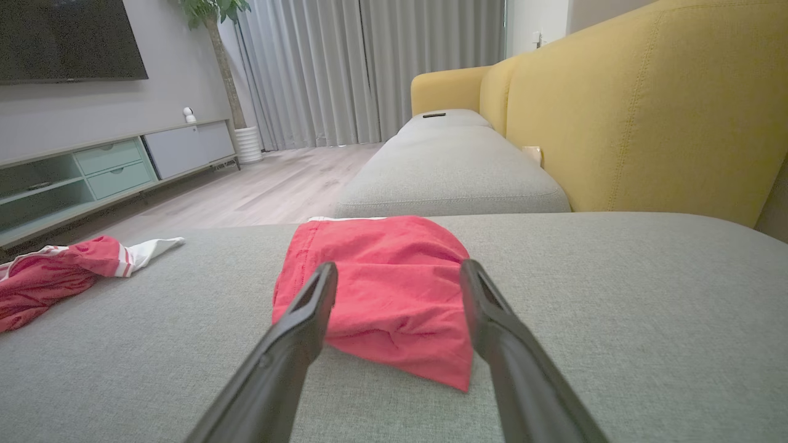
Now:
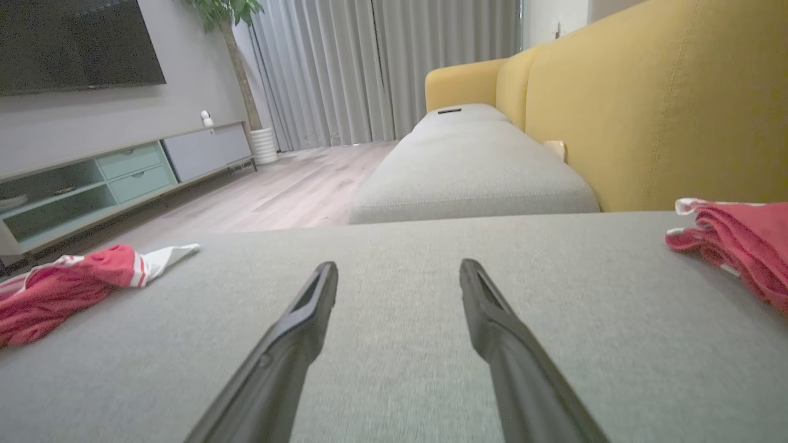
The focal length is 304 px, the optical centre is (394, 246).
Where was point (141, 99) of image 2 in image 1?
[121, 93]
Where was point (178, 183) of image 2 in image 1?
[159, 180]
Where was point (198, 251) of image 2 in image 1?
[183, 244]
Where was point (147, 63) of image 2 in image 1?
[128, 57]
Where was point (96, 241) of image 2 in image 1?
[72, 237]
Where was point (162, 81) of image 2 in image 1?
[144, 76]
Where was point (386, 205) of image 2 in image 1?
[369, 203]
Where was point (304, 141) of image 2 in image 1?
[289, 141]
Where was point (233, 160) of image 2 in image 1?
[215, 158]
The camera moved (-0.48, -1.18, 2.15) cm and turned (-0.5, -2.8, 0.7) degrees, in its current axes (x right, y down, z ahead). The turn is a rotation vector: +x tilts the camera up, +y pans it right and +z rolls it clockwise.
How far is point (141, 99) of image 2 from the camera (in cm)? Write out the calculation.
Same point in image 1: (121, 93)
Lens distortion: too large to triangulate
Depth ≈ 229.8 cm
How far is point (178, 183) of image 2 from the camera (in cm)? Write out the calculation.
Same point in image 1: (159, 180)
Lens distortion: small
With the camera's turn undone = (159, 180) rotated by (0.5, 2.8, -0.7) degrees = (181, 182)
Disparity in x = 181 - 178 = 3 px, too small to triangulate
Depth ≈ 222.0 cm
